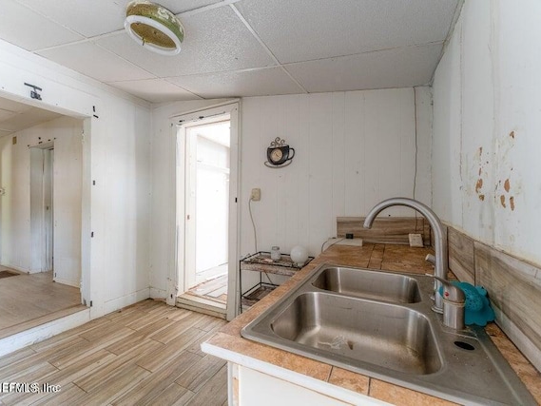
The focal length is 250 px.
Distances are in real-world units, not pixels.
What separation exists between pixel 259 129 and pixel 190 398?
2.37 m

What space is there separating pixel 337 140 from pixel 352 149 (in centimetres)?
17

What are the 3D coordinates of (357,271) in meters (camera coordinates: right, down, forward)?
(0.46, 0.37, 1.37)

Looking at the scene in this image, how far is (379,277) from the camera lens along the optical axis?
1.31 m

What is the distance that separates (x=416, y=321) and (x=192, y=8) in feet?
6.05

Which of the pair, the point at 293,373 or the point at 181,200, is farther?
the point at 181,200

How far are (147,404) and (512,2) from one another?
2.47m

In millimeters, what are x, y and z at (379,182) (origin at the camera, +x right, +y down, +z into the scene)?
(993, -192, 2320)

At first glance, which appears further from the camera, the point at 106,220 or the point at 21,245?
the point at 21,245

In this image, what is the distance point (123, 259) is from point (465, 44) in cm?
342

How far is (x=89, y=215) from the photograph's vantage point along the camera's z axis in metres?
2.50

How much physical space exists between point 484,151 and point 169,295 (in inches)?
125

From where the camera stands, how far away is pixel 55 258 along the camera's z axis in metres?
3.54

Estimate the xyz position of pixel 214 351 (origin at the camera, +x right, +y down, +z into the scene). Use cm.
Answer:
(-14, 37, 62)

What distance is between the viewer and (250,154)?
2.73 metres

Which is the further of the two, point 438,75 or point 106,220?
point 106,220

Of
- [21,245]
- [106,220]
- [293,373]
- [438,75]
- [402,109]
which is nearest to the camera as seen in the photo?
[293,373]

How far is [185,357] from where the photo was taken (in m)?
1.97

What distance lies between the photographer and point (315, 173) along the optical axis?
2.51m

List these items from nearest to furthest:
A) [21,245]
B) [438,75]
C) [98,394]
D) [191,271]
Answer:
1. [98,394]
2. [438,75]
3. [191,271]
4. [21,245]

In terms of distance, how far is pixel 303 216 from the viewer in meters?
2.54

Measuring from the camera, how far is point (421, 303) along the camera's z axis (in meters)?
0.91

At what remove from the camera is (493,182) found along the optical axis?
882mm
